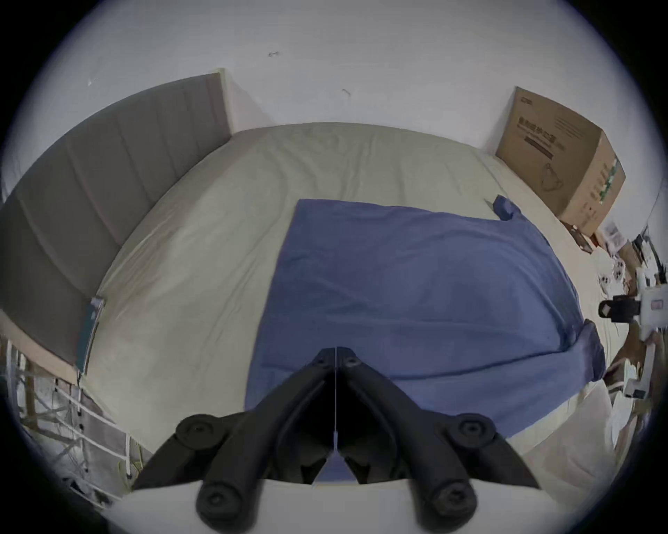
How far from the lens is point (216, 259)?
275 mm

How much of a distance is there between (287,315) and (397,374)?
13.9cm

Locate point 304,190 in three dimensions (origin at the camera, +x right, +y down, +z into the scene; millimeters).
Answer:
(-61, -160, 385)

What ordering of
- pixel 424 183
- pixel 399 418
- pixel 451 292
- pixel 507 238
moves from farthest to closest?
pixel 424 183, pixel 507 238, pixel 451 292, pixel 399 418

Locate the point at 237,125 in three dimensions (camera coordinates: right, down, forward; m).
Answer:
(-0.507, -0.749, 0.784)

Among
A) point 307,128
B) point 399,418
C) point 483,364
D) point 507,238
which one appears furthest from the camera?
point 307,128

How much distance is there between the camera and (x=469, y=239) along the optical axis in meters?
0.312

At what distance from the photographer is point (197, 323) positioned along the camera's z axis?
211mm

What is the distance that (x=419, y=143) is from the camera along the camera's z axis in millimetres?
643

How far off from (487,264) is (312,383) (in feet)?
1.129

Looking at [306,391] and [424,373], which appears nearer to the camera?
[306,391]

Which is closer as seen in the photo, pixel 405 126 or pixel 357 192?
pixel 357 192

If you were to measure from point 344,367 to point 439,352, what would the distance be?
0.163 metres

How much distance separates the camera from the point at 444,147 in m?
0.649

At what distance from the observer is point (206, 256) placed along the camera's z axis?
0.278 metres

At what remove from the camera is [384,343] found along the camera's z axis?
0.203 m

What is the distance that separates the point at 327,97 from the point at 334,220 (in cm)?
81.3

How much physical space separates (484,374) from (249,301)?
0.301 m

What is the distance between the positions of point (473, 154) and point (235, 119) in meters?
1.189

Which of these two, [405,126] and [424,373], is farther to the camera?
[405,126]

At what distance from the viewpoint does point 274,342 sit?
0.202 meters

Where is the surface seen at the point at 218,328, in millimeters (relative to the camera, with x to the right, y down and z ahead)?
(-142, 74, 209)

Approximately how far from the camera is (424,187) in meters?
0.411
